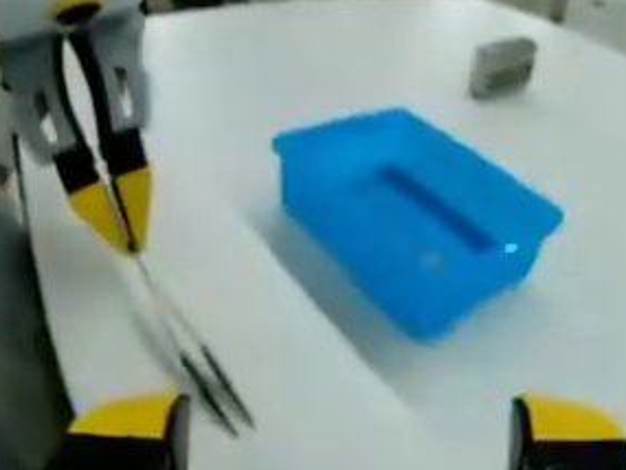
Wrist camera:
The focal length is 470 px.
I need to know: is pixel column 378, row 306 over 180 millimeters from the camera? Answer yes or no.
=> Yes.
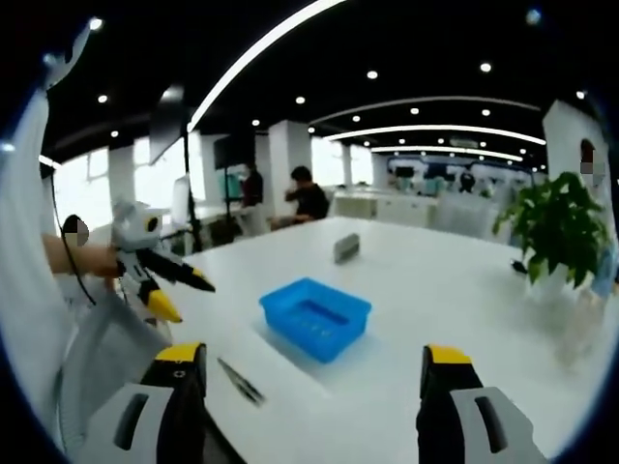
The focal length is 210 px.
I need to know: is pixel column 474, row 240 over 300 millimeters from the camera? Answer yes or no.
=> Yes.
